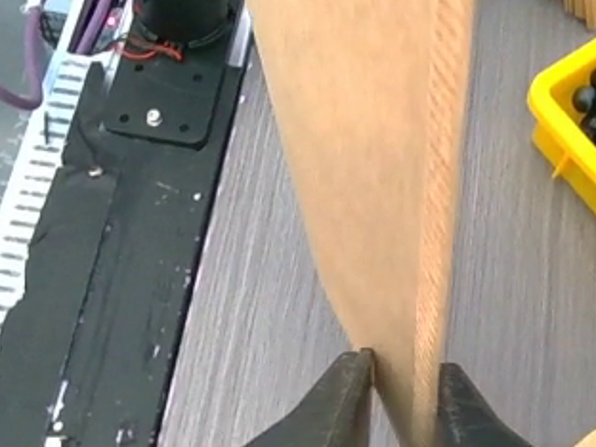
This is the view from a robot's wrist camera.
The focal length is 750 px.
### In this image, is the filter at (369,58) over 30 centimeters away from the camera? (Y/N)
N

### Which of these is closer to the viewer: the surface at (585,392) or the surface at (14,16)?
The surface at (585,392)

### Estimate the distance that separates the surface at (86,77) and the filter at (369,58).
45.4 centimeters

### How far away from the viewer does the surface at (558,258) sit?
48.2 centimeters

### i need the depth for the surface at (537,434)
43.7 centimeters

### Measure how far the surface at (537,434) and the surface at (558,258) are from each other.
11.9 centimeters

